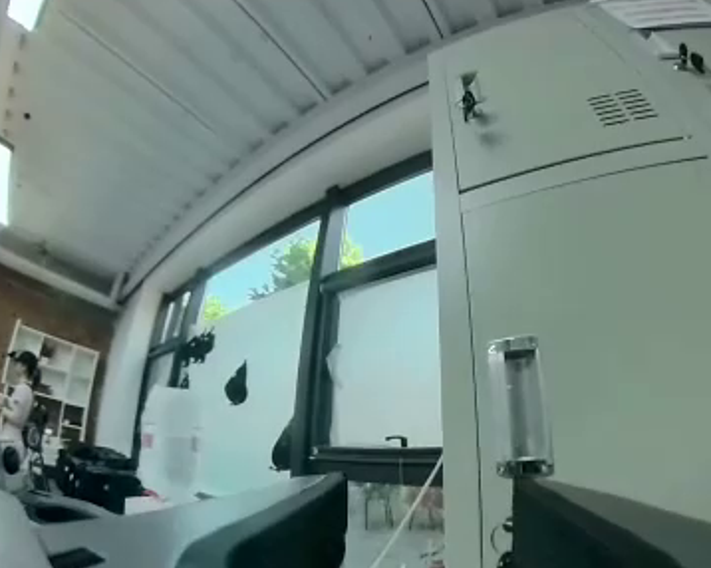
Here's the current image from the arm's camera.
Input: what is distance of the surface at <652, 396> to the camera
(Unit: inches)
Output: Roughly 5.1 in.
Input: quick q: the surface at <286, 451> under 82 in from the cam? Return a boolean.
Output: true
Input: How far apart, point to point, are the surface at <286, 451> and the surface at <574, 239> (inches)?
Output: Close to 53.7 in.
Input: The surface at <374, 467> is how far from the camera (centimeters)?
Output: Depth: 96.6 cm.
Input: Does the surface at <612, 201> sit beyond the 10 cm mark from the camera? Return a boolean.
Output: true
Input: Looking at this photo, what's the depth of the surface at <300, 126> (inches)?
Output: Depth: 69.8 in.
